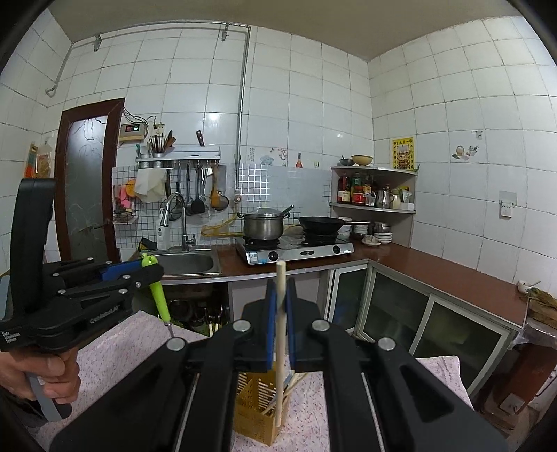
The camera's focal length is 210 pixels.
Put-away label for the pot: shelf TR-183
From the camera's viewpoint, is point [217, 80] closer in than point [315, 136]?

Yes.

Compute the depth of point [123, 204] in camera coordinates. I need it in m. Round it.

Close to 1.1 metres.

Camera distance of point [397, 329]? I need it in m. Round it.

Close to 1.1 metres.

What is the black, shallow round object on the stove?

A wok

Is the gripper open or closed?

Open

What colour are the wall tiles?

White

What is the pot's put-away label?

The pot's put-away label is shelf TR-183.

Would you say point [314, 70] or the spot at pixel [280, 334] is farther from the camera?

It would be point [314, 70].

